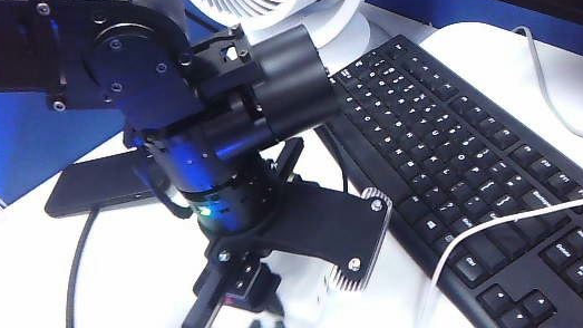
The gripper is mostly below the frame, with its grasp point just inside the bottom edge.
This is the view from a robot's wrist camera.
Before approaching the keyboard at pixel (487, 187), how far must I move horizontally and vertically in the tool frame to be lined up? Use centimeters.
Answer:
right: 14.7 cm and down: 17.9 cm
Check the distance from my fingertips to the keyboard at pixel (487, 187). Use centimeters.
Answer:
~35.9 cm
